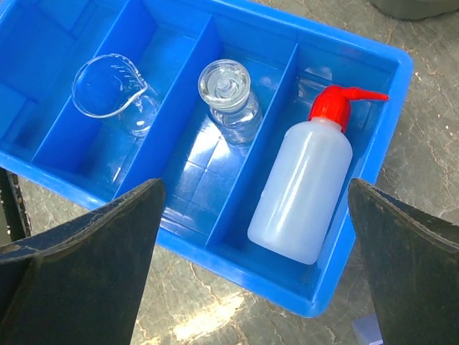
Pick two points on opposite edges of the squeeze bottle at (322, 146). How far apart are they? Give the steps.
True size ≈ 14.3 cm
Opposite edges: (276, 252), (348, 88)
Apparent size = √((348 - 276)² + (252 - 88)²) = 179 px
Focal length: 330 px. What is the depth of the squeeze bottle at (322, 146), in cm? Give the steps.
Distance from the camera = focal length × true size / apparent size = 330 × 14.3 / 179 = 26.4 cm
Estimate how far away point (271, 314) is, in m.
0.281
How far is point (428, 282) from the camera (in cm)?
8.1
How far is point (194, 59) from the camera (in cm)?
29.0
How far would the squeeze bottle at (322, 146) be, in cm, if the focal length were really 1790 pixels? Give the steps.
Distance from the camera = focal length × true size / apparent size = 1790 × 14.3 / 179 = 143.0 cm
